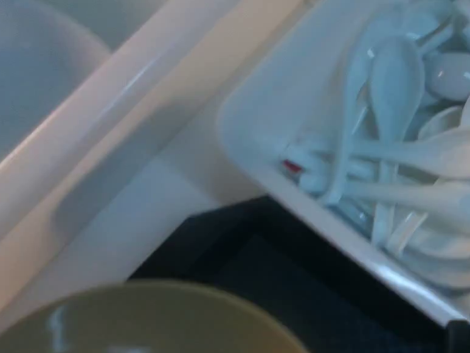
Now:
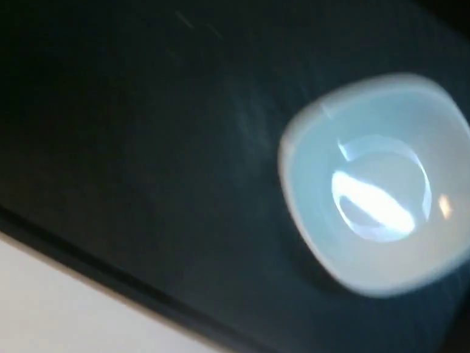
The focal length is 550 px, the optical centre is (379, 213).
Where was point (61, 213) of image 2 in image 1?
out of view
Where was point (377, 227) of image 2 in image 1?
out of view
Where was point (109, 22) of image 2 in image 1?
out of view
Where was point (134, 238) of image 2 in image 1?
out of view
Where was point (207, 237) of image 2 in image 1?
out of view
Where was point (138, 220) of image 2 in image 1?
out of view
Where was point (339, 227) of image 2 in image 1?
out of view
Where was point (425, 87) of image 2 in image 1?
out of view
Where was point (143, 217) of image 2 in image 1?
out of view
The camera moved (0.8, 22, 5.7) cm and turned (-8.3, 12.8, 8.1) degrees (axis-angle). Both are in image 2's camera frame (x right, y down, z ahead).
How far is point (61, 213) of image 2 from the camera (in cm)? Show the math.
In image 1: out of view, so can't triangulate
Estimated depth ≈ 29.8 cm
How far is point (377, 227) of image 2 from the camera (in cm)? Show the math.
In image 1: out of view, so can't triangulate
Estimated depth ≈ 35.9 cm
